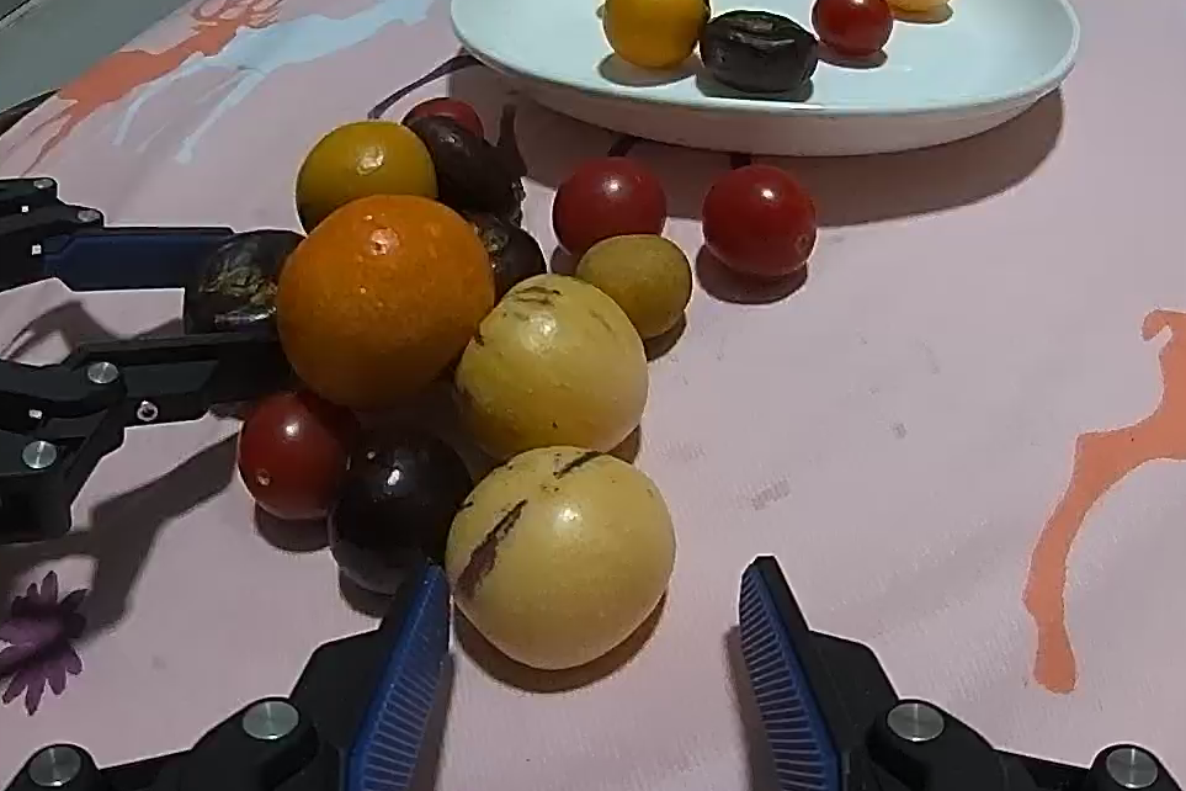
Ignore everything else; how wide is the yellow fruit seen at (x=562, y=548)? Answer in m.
0.038m
